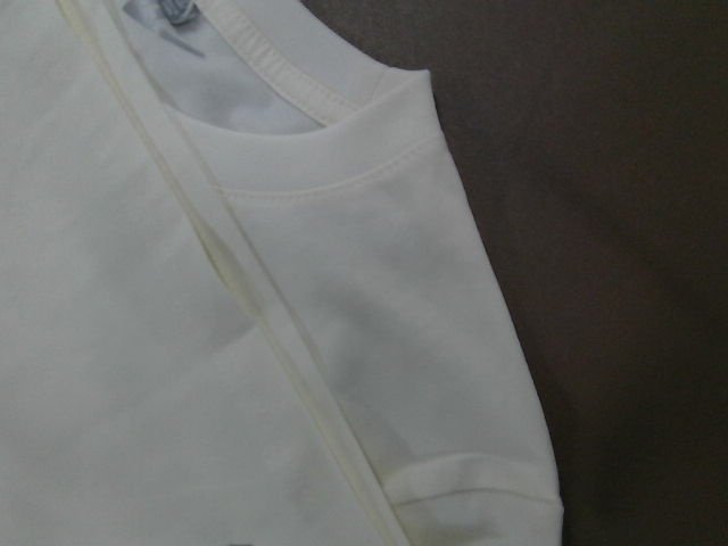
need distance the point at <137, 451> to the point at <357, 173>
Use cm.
12.1 cm
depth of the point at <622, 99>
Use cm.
16.4 cm
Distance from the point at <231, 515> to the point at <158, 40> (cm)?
16.9 cm
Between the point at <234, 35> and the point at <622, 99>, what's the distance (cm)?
13.2 cm
